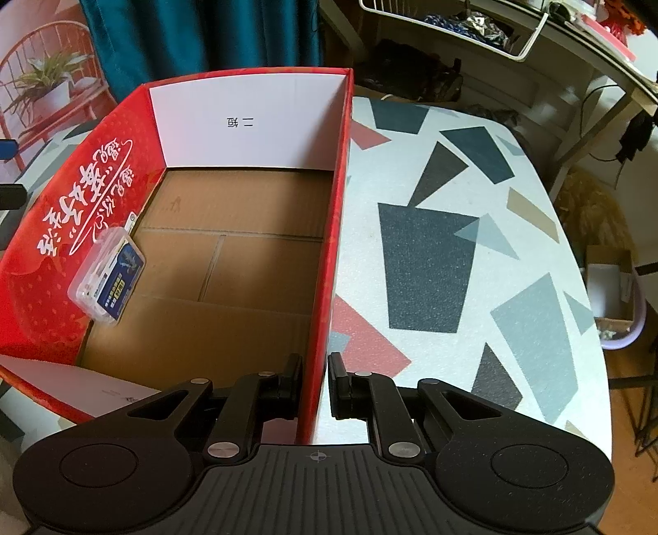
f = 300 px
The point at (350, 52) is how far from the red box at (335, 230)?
Approx. 0.979 m.
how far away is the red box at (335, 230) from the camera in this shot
Approx. 0.119 m.
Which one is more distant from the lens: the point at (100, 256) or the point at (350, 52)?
The point at (350, 52).
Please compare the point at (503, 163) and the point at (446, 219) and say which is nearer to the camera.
The point at (446, 219).
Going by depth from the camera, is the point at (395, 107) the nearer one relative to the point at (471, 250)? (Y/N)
N.
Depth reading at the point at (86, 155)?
Approx. 0.158 m.
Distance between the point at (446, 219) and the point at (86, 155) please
Approx. 0.334 m.
